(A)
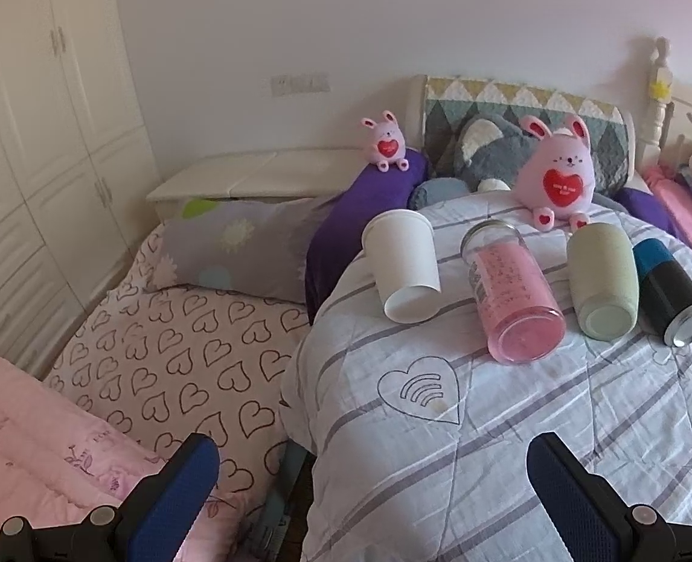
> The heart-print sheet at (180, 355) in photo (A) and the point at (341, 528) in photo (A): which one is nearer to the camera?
point at (341, 528) in photo (A)
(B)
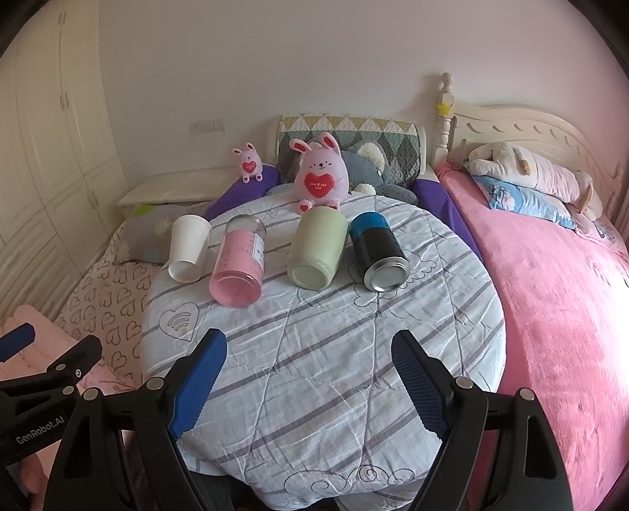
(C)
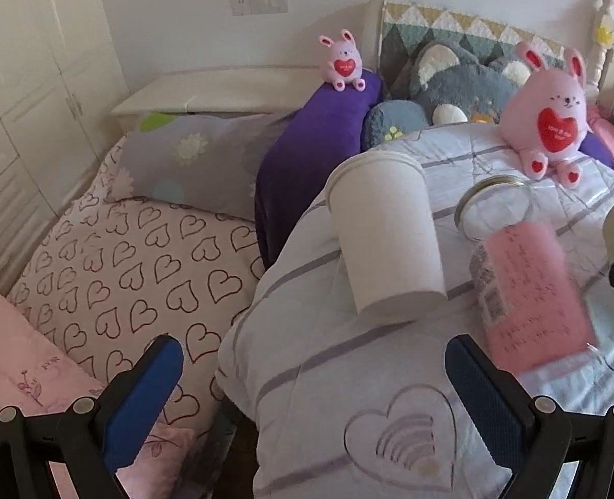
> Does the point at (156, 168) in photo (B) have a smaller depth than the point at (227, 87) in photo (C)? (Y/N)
N.
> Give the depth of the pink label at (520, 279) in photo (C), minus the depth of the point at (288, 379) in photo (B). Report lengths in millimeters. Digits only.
-95
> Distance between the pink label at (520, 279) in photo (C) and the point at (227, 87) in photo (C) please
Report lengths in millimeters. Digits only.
1247
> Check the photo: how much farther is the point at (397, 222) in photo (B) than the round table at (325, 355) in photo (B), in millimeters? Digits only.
204
